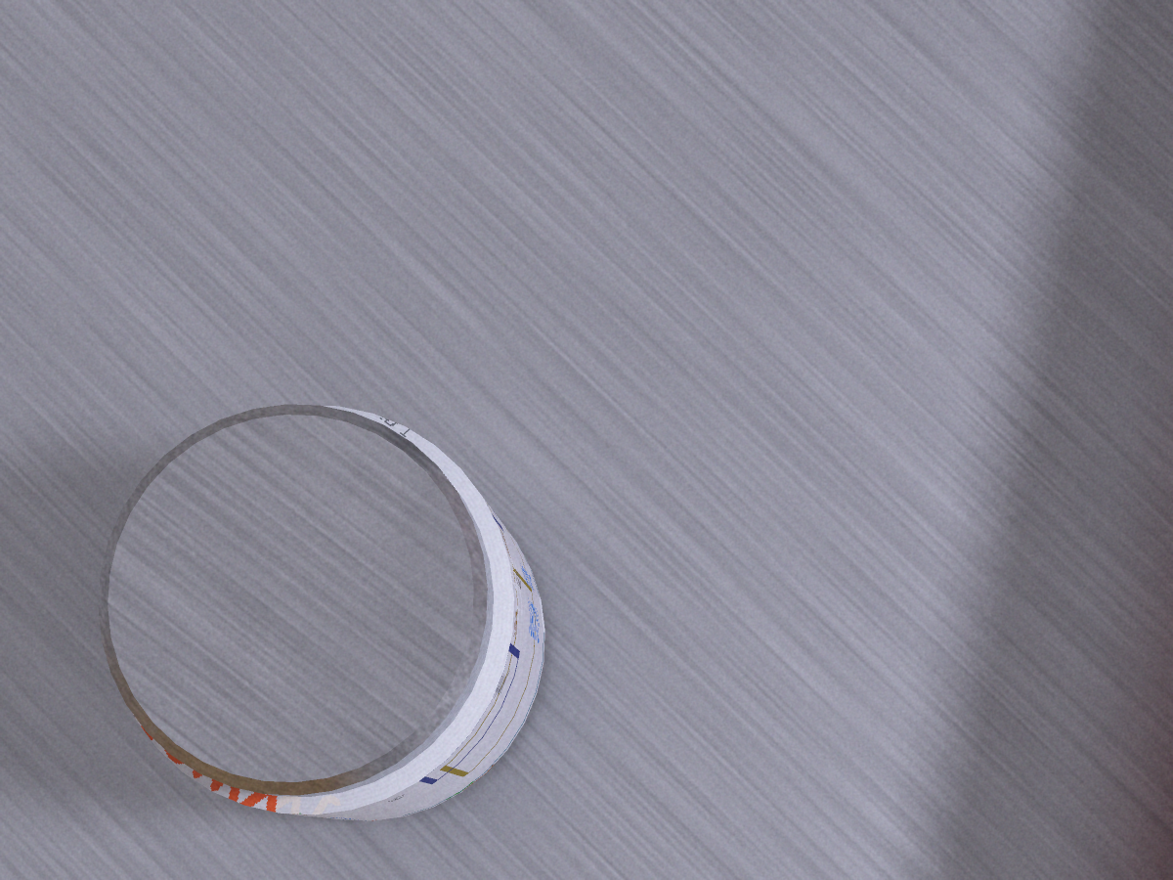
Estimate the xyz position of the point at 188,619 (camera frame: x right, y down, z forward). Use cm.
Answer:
(-6.3, 2.9, 46.3)

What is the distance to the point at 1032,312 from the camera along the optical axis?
22.03 inches

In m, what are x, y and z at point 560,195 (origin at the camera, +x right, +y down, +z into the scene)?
(-0.005, -0.048, 0.568)

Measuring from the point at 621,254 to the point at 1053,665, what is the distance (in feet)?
0.375

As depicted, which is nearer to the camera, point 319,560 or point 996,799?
point 319,560

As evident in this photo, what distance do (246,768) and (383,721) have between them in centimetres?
2.3

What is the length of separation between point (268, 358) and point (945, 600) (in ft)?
0.456

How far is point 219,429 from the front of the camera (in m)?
0.467

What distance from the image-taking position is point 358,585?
1.516 ft

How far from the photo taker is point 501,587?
0.479 metres

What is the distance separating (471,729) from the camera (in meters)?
0.477

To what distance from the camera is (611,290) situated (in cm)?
56.5

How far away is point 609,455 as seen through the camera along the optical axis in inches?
22.06

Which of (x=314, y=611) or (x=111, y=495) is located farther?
(x=111, y=495)

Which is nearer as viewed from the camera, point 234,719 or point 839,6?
point 234,719

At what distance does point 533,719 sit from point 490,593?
91 mm

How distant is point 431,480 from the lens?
0.464 metres
